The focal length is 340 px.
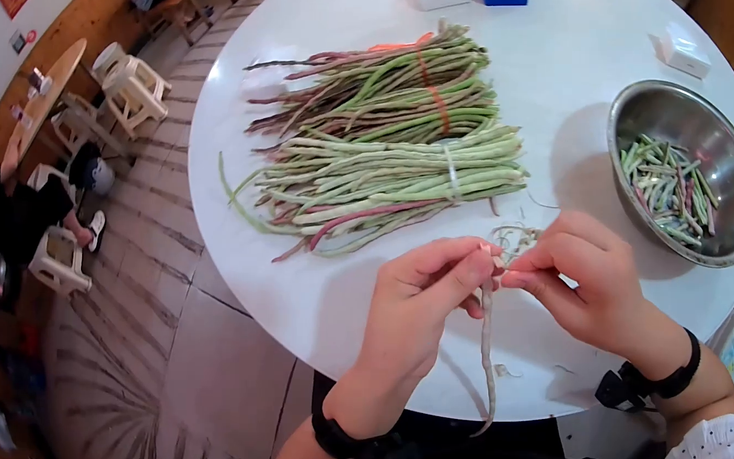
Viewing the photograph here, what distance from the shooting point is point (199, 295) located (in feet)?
4.30

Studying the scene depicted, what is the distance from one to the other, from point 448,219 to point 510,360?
18.1cm

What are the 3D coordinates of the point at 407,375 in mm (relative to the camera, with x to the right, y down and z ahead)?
(26, 108, 232)

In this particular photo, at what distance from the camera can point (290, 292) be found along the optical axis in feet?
1.32

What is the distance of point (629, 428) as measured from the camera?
719mm

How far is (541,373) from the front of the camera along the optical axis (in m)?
0.30

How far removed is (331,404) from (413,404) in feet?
0.41

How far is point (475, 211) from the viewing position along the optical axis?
0.39m

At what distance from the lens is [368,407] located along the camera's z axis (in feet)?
0.76

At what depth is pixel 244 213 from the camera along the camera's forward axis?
46.5cm

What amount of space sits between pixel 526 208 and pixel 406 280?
220 mm

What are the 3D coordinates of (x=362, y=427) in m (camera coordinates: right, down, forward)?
(-0.011, 0.159, 0.239)

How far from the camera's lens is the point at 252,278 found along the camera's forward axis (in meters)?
0.42

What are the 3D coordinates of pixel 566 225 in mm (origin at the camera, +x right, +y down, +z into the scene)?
(127, 0, 190)

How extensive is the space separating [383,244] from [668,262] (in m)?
0.38

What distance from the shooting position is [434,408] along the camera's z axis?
1.081 feet

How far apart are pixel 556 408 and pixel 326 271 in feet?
1.01
